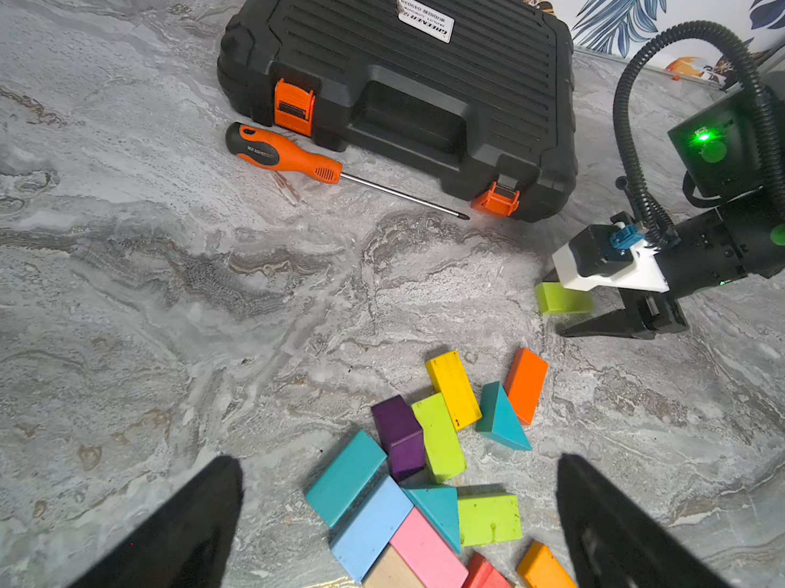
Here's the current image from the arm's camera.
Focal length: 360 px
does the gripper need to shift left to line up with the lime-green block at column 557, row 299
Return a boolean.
false
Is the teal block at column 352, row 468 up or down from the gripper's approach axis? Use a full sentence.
In the gripper frame, pointing straight at the teal block at column 352, row 468 requires the gripper to move down.
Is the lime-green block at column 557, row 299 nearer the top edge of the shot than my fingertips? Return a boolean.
True.
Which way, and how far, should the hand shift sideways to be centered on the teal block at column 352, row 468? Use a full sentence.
Measured sideways from the fingers, the position of the teal block at column 352, row 468 is 1.4 in left.
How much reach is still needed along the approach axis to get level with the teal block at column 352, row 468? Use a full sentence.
The fingertips would come level with the teal block at column 352, row 468 after a forward move of 4.8 in.
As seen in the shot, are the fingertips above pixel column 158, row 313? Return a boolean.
False.
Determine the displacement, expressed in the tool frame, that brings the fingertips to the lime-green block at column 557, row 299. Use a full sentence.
The hand-frame displacement from the fingertips to the lime-green block at column 557, row 299 is 6.6 in right, 4.4 in down and 10.6 in forward.
